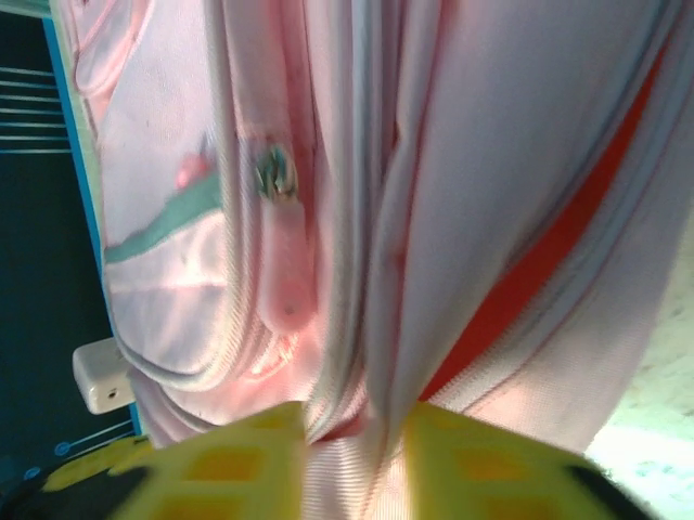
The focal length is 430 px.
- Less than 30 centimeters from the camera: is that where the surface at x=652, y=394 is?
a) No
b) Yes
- b
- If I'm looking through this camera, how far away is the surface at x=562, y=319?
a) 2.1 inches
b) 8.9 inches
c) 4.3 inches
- c
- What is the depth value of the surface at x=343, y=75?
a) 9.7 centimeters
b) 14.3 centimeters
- a
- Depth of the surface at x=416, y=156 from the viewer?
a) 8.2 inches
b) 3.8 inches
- b
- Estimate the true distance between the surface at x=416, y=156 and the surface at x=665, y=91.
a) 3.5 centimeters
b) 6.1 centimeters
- b
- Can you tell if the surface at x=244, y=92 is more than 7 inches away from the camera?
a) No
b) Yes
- a
